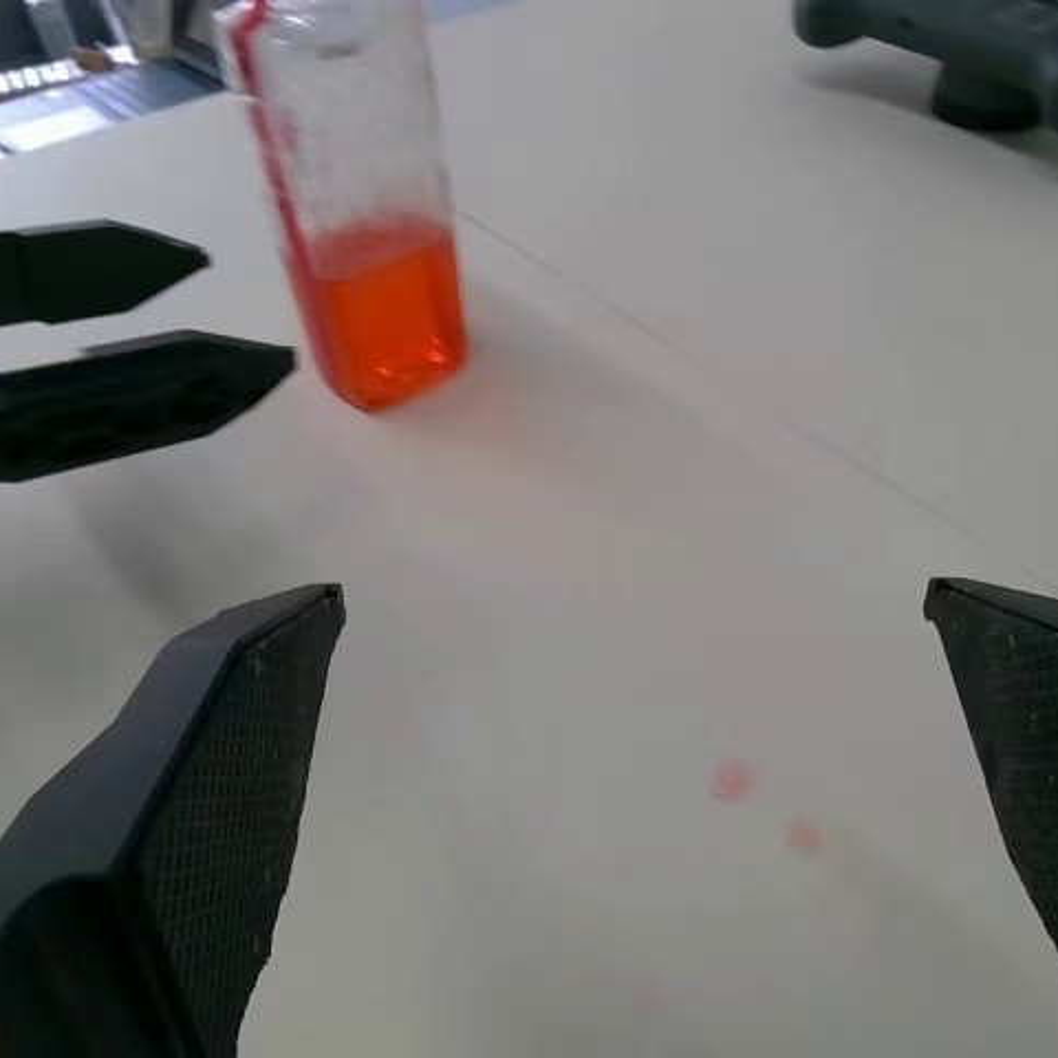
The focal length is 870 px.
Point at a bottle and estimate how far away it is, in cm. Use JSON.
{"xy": [338, 78], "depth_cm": 25.6}
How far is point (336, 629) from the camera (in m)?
0.103
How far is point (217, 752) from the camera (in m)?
0.068
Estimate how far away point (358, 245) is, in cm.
29.1
